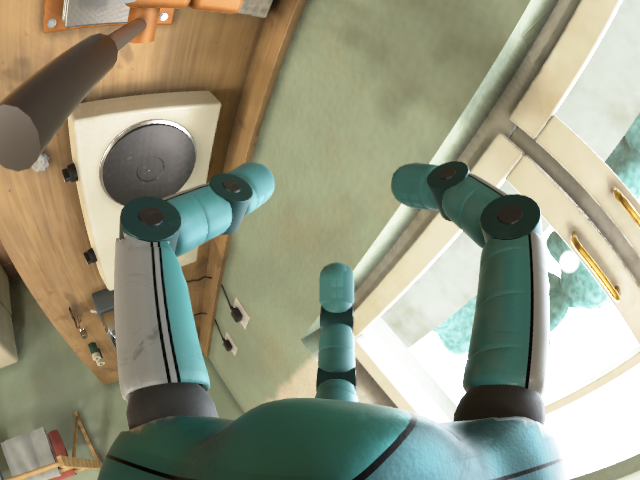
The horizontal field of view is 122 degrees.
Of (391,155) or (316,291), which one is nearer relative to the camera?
(391,155)

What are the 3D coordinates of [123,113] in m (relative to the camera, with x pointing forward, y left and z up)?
(0.364, 0.300, 0.193)

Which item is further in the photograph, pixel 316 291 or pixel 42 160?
pixel 316 291

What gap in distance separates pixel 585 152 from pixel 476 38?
0.619ft

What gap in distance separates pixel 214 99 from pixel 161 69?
115 mm

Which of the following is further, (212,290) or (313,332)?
(212,290)

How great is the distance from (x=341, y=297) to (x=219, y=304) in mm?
986

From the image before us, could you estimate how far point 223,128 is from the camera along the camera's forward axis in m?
0.61

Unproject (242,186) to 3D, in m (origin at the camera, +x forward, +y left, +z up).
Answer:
(0.107, 0.029, 0.020)

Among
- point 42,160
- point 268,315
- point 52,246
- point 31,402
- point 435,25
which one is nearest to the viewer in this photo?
point 435,25

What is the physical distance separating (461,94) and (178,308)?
1.166 ft

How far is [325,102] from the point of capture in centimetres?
44.4

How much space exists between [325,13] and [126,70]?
0.34 meters

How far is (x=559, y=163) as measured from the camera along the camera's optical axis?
30.4cm

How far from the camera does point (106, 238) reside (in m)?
0.51

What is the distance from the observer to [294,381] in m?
0.78

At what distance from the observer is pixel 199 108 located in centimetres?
45.3

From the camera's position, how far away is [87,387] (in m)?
1.04

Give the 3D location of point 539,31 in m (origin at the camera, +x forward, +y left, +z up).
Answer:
(0.259, -0.296, 0.281)

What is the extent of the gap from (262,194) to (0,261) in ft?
6.50

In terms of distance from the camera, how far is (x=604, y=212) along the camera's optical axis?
0.27 meters

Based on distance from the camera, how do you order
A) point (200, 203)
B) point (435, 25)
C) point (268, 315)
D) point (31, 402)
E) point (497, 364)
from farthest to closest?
point (31, 402), point (268, 315), point (435, 25), point (200, 203), point (497, 364)

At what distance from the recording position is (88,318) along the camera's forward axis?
2.352ft
